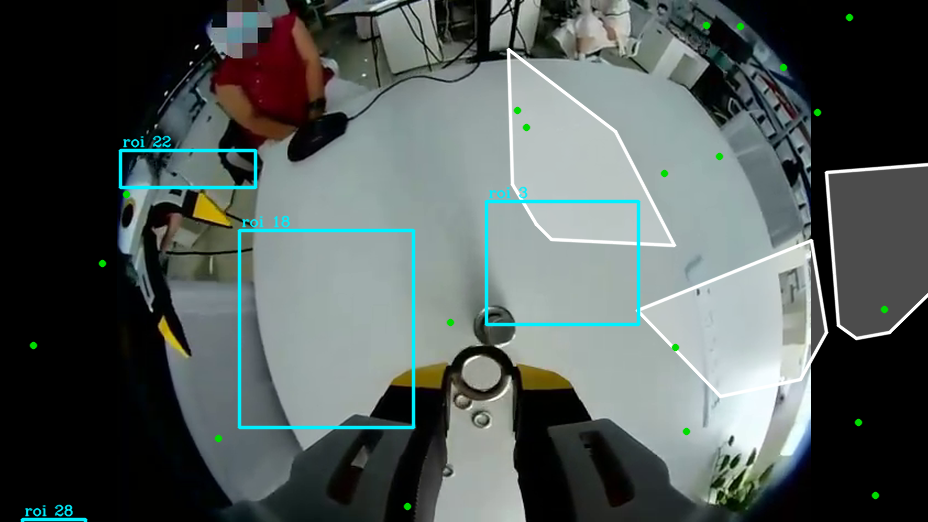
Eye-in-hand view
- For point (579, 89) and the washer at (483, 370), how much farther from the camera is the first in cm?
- approx. 8.3 centimetres
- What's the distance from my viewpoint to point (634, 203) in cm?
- approx. 23.1 centimetres
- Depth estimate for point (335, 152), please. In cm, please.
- approx. 26.9 centimetres
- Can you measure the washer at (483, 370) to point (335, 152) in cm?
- approx. 33.3 centimetres
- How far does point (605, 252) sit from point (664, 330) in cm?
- approx. 13.0 centimetres
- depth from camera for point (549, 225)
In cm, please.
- approx. 22.9 centimetres
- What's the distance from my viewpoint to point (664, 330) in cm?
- approx. 19.4 centimetres
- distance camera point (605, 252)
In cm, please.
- approx. 21.9 centimetres
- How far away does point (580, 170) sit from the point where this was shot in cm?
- approx. 24.3 centimetres
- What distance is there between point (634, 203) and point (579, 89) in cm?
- approx. 22.8 centimetres
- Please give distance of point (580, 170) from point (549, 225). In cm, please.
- approx. 9.1 centimetres
